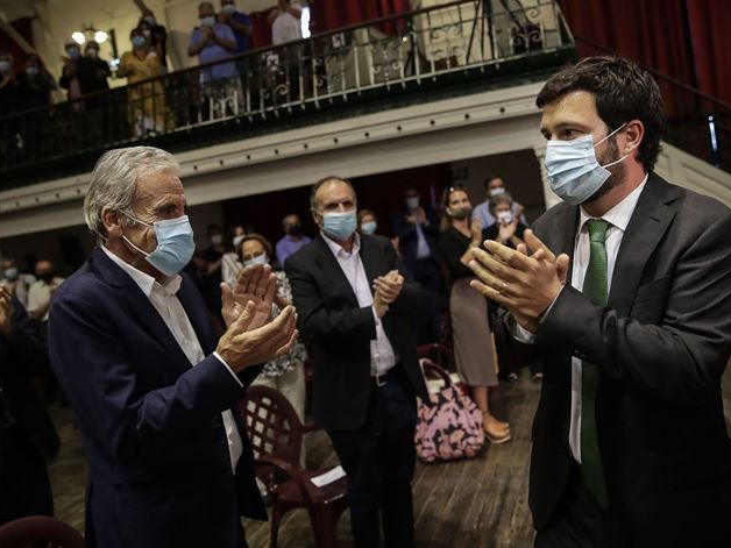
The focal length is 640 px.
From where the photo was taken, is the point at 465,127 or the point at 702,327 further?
the point at 465,127

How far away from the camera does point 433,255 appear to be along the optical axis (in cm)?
600

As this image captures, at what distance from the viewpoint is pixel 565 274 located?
1240 millimetres

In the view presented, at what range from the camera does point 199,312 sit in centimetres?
181

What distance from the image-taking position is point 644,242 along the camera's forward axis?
4.31 ft

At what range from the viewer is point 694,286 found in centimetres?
125

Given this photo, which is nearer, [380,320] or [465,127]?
[380,320]

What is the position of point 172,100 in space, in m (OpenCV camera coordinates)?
(-2.36, -2.12, 7.83)

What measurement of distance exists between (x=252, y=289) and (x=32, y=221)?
8280 mm

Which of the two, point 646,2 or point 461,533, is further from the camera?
point 646,2

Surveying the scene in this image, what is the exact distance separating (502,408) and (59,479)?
3.37 m

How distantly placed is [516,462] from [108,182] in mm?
3083

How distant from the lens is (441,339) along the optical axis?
5320 millimetres

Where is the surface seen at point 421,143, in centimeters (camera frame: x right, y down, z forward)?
(59, -135, 664)

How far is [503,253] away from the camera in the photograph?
1.18 meters

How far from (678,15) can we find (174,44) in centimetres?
800

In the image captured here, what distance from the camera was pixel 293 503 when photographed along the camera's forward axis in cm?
279

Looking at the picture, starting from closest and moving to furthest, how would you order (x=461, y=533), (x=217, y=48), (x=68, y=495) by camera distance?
(x=461, y=533) < (x=68, y=495) < (x=217, y=48)

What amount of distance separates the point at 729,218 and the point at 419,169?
8.86 metres

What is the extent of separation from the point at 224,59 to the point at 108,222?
19.4ft

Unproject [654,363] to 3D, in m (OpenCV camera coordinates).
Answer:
(0.53, 0.16, 1.18)

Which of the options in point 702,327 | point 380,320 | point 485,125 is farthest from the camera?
point 485,125

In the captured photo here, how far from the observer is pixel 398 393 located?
2676 millimetres
